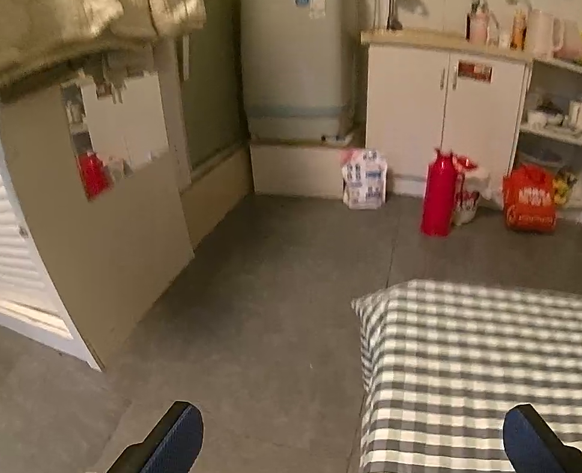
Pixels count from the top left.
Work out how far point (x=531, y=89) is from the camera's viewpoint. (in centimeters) 147.1 cm, roughly.
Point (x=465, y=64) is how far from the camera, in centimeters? Roughly 137.9 cm from the viewpoint.
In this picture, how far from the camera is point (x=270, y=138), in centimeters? About 177.6 cm from the camera.
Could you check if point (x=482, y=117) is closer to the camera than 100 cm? no
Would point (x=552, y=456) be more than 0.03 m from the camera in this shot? yes
